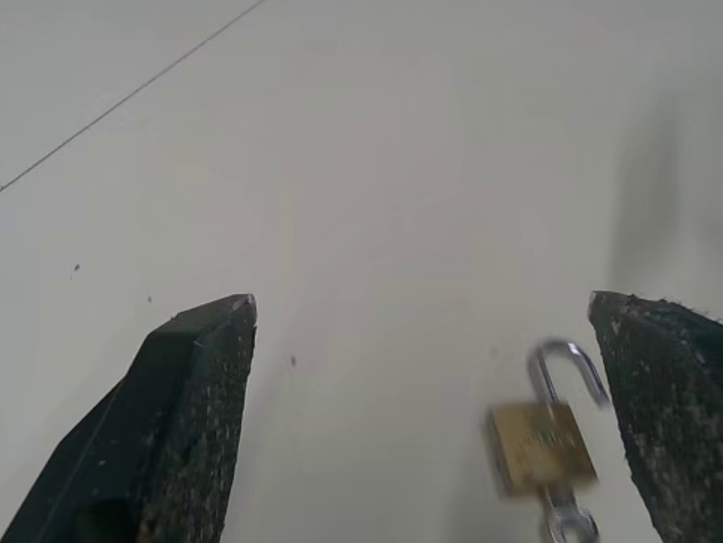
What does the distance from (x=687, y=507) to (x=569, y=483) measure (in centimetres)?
9.0

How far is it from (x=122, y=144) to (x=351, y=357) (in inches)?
6.37

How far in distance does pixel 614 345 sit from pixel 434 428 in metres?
0.08

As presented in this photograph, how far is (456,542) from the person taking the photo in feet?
0.48

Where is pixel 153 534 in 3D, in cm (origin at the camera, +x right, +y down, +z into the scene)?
(-2.1, 2.7, 6.1)

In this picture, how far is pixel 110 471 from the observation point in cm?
6.1

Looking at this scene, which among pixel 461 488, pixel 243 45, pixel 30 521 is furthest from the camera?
pixel 243 45

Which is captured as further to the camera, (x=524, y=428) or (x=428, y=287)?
(x=428, y=287)

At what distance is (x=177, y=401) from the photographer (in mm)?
69

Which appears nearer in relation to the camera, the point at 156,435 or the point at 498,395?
the point at 156,435

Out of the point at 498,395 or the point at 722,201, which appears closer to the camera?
the point at 498,395

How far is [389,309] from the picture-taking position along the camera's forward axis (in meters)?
0.20

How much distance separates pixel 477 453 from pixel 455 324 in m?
0.04

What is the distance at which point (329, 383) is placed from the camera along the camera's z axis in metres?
0.18

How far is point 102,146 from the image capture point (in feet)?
0.89

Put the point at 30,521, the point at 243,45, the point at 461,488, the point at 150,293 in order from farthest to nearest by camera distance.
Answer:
the point at 243,45 → the point at 150,293 → the point at 461,488 → the point at 30,521

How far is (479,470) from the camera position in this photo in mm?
161

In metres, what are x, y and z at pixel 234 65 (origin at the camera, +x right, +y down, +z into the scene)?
(-0.070, -0.115, 0.327)

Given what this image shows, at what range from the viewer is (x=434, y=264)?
0.21 m

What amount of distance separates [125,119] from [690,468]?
0.931 feet

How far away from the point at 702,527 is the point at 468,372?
0.11 m

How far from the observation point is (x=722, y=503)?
6.5 centimetres

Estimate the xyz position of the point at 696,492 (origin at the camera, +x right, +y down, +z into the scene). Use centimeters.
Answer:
(4.0, 2.7, 7.0)
